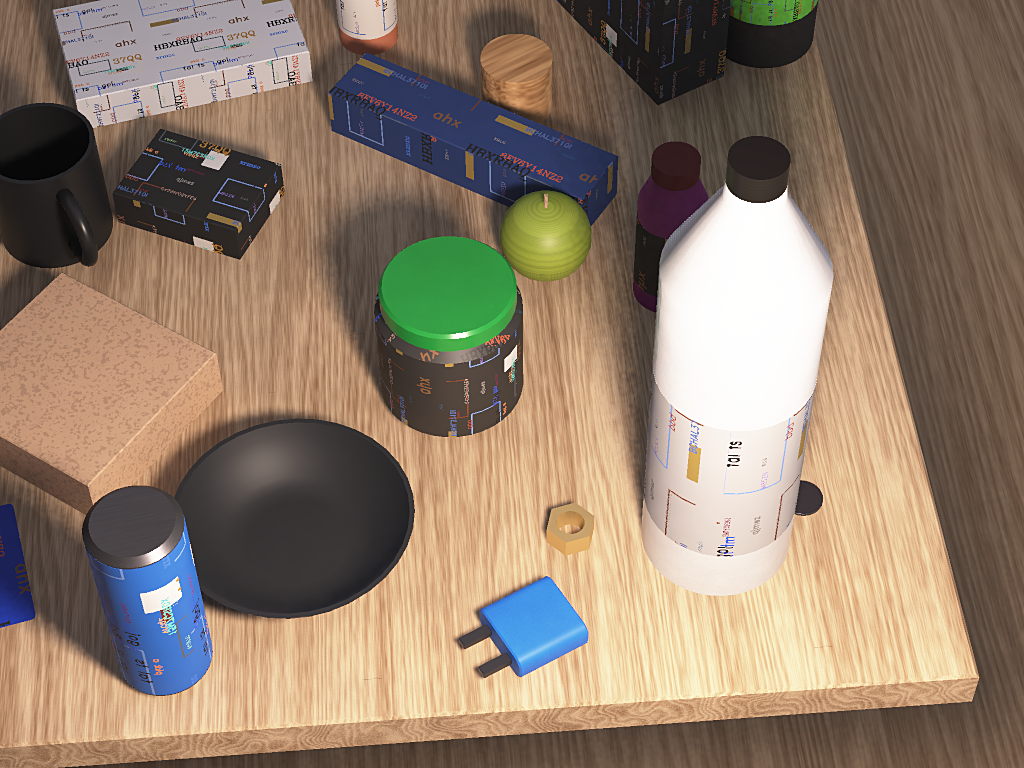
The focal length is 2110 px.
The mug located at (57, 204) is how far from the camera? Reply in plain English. Looks like 135 cm.
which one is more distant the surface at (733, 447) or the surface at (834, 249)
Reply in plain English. The surface at (834, 249) is further away.
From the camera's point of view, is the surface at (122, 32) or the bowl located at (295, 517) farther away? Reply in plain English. The surface at (122, 32) is the farther one.
